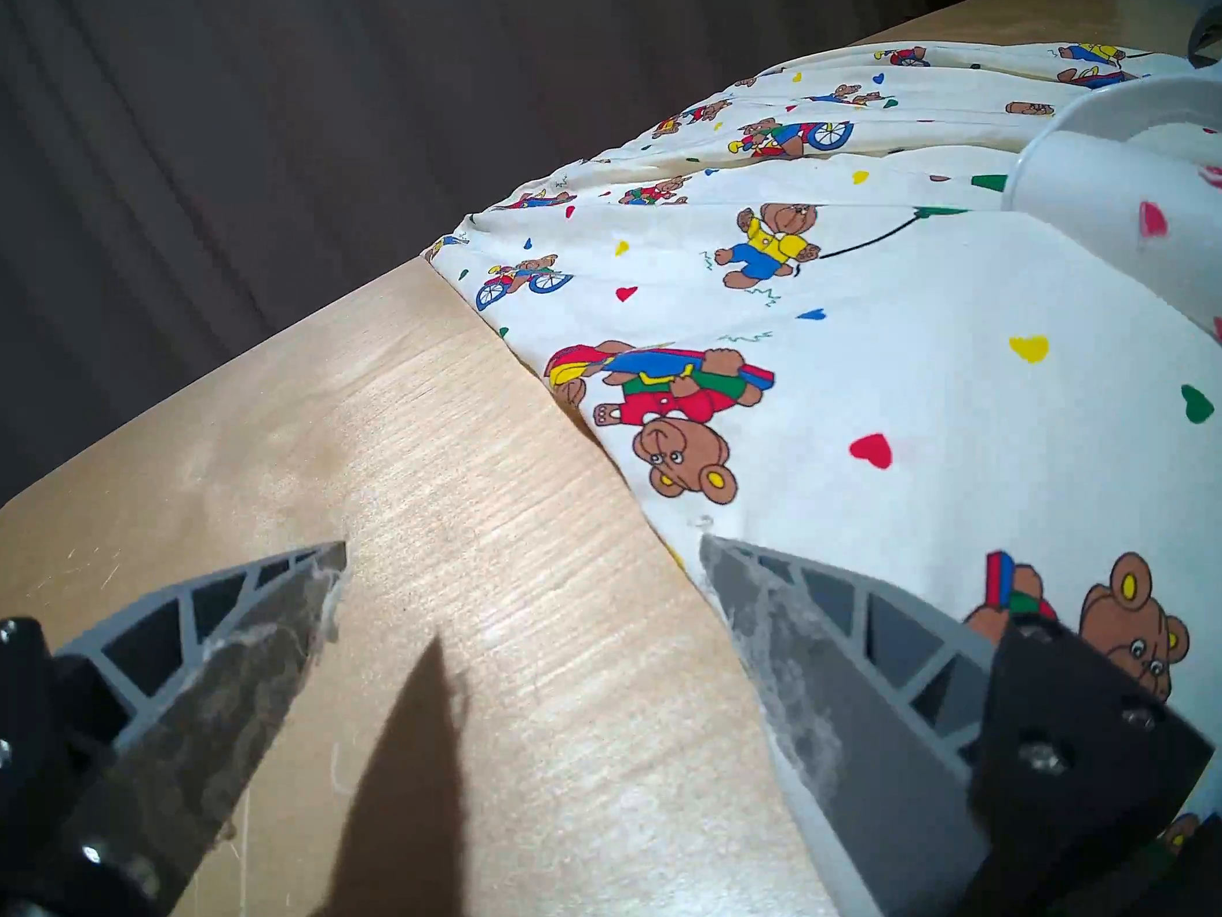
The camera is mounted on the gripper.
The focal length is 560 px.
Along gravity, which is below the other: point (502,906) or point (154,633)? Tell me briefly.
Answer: Of point (502,906) and point (154,633), point (502,906) is lower.
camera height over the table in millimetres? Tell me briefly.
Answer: The lens's height over the table is 110 millimeters.
